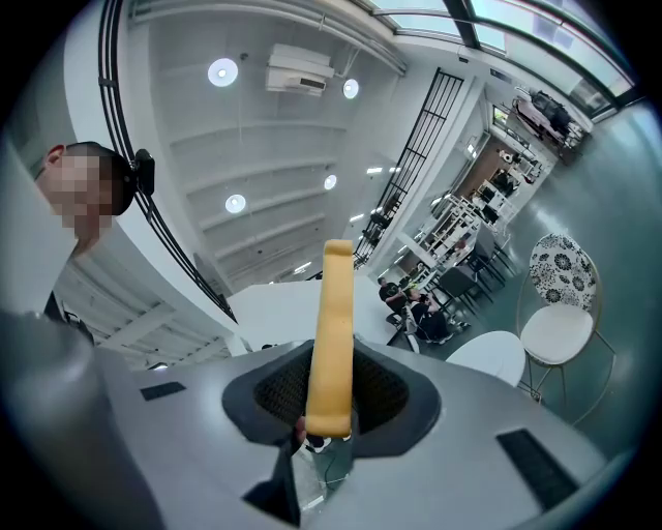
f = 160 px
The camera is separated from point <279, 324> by 348cm.
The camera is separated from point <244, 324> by 328cm.
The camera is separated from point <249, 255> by 615cm.
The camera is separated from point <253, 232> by 569cm.
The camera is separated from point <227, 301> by 360cm.
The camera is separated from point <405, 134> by 372cm.
